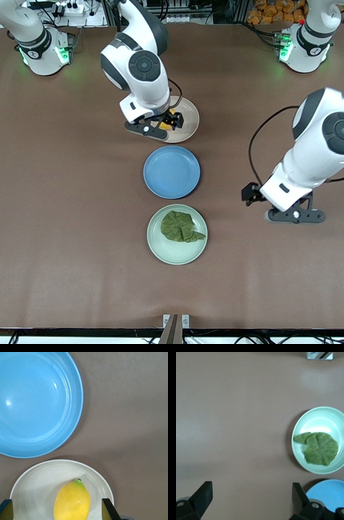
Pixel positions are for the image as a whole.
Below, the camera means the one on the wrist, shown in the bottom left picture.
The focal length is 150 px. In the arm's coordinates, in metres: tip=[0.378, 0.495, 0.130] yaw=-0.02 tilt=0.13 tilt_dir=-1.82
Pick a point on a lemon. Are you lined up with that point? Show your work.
Lemon: at (72, 505)
Spot straight below the gripper: (63, 463)
Error right in the image: about 0.016 m
Error up in the image: about -0.056 m
Image right, in the arm's axes = (cos(yaw), sin(yaw)) = (cos(-0.02), sin(-0.02)) = (1.000, -0.020)
Image up, in the arm's axes = (-sin(yaw), cos(yaw)) = (0.020, 1.000)
Move = error right * image right + error up * image up = 0.016 * (1.000, -0.020) + (-0.056) * (0.020, 1.000) = (0.015, -0.056) m
Goal = tip + move = (0.378, 0.495) + (0.015, -0.056) = (0.393, 0.439) m
Distance to move = sqrt(0.015^2 + (-0.056)^2) = 0.058 m
Lined up (within 0.02 m)? 0.058 >= 0.02, so no
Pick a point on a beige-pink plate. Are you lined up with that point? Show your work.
Beige-pink plate: at (31, 492)
Spot straight below the gripper: (63, 463)
Error right in the image: about -0.064 m
Error up in the image: about -0.063 m
Image right, in the arm's axes = (cos(yaw), sin(yaw)) = (cos(-0.02), sin(-0.02)) = (1.000, -0.020)
Image up, in the arm's axes = (-sin(yaw), cos(yaw)) = (0.020, 1.000)
Move = error right * image right + error up * image up = -0.064 * (1.000, -0.020) + (-0.063) * (0.020, 1.000) = (-0.065, -0.062) m
Goal = tip + move = (0.378, 0.495) + (-0.065, -0.062) = (0.313, 0.433) m
Distance to move = sqrt((-0.065)^2 + (-0.062)^2) = 0.090 m
Lined up (within 0.02 m)? 0.090 >= 0.02, so no
